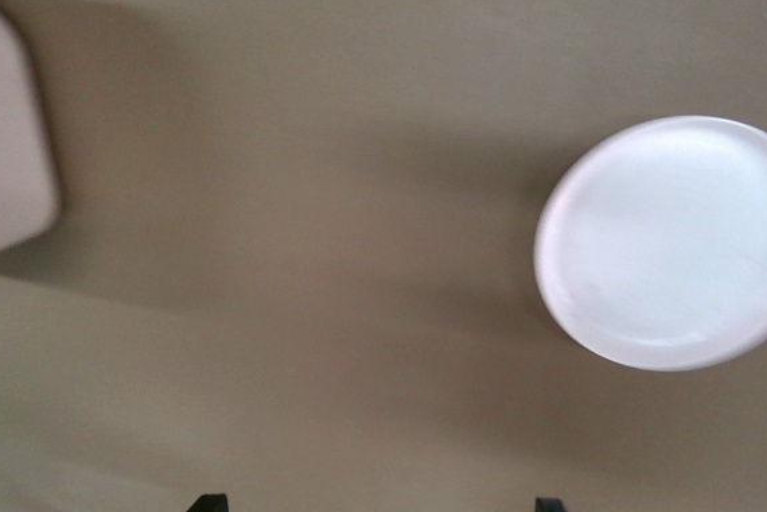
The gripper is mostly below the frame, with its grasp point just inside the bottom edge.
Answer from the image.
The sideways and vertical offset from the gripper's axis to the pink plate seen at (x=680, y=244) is 201 mm to the right and 89 mm up.
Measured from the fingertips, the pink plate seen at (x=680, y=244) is 312 mm away.
